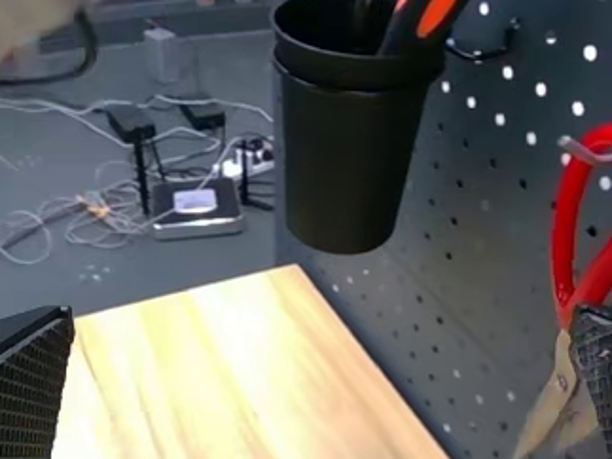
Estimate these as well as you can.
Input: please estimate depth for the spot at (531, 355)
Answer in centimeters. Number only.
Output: 38.4
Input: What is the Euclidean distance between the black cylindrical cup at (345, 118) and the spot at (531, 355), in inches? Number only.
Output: 6.2
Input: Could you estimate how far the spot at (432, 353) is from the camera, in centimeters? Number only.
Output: 48.2
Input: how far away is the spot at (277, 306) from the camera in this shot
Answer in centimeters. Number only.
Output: 62.3
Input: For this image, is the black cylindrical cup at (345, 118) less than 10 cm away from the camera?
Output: no
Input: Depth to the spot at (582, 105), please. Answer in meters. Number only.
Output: 0.313
